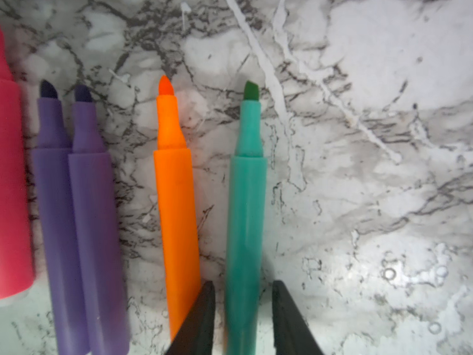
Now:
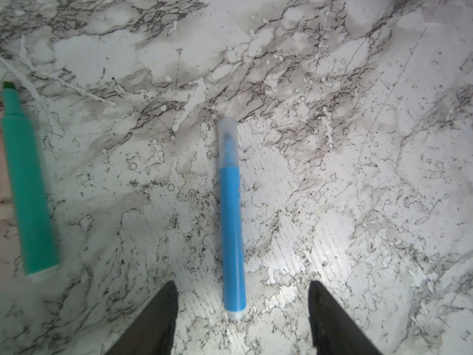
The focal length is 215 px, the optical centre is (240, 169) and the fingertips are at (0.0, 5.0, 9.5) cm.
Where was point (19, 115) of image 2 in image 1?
[257, 156]
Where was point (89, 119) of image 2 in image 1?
[349, 174]
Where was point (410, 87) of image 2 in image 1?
out of view
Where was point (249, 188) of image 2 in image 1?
out of view
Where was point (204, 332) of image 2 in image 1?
out of view
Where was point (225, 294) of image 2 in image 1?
out of view
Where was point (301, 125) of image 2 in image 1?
out of view
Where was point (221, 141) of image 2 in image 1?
out of view
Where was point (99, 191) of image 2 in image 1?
[327, 291]
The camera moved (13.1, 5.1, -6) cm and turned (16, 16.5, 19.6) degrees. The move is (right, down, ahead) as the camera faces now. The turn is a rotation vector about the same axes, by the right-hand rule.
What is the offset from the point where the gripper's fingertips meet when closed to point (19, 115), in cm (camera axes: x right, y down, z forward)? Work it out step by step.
Same point in image 1: (257, 156)
Lens distortion: small
Without the rotation = (257, 156) rotated by (-16, -16.5, -19.6) degrees = (200, 222)
Parallax in x = 200 - 19 = 181 px
Pixels from centre = 200 - 240 = -40 px
Depth = (focal length * move right - pixels from centre * move ahead) / parallax = (215 * 13.1 - (-40) * (-6)) / 181 = (2816.5 - 240) / 181 = 2576.5 / 181 = 14.2 cm
Right of the camera: about -14.7 cm
Down from the camera: about -3.4 cm
From the fingertips = (right, down, depth) - fingertips = (-14.7, -3.4, 14.2) - (0.0, 5.0, 9.5) = (-14.7, -8.4, 4.7) cm
If I closed now, would that point be between the fingertips? no
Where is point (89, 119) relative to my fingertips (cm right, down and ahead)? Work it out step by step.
Same point in image 1: (349, 174)
Lens distortion: small
Without the rotation = (349, 174) rotated by (-16, -16.5, -19.6) degrees = (287, 207)
Parallax in x = 287 - 89 = 198 px
Pixels from centre = 287 - 240 = 47 px
Depth = (focal length * move right - pixels from centre * move ahead) / parallax = (215 * 13.1 - 47 * (-6)) / 198 = (2816.5 - (-282)) / 198 = 3098.5 / 198 = 15.6 cm
Right of the camera: about -11.0 cm
Down from the camera: about -3.4 cm
From the fingertips = (right, down, depth) - fingertips = (-11.0, -3.4, 15.6) - (0.0, 5.0, 9.5) = (-11.0, -8.4, 6.1) cm
If I closed now, would that point be between the fingertips? no
